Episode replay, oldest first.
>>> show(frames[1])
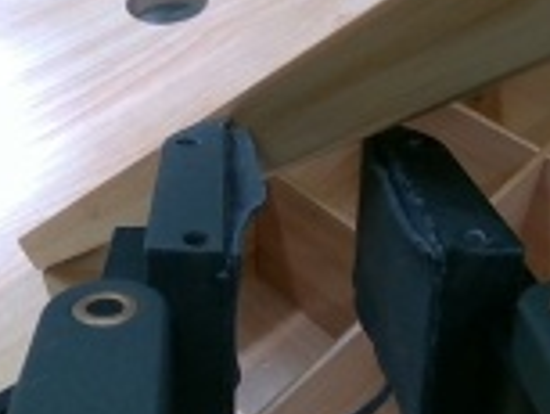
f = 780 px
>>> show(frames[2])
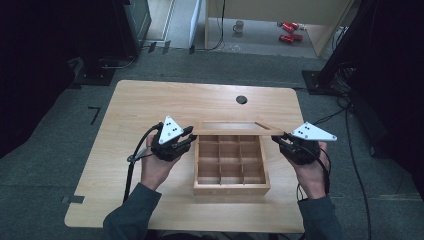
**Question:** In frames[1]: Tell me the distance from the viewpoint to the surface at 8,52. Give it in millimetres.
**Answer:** 430 mm

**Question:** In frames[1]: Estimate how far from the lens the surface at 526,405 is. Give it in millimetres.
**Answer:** 74 mm

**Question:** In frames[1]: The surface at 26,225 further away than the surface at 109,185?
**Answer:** yes

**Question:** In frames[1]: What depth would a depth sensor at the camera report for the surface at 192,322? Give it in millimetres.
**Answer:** 77 mm

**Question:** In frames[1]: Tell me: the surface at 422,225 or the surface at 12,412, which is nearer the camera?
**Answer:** the surface at 12,412

